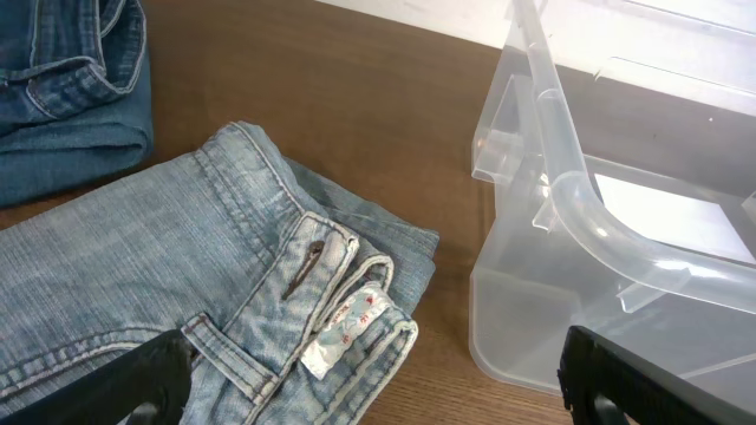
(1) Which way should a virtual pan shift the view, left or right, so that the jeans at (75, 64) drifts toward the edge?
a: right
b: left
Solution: a: right
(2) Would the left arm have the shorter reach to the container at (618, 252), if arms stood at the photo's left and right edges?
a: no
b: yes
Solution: a: no
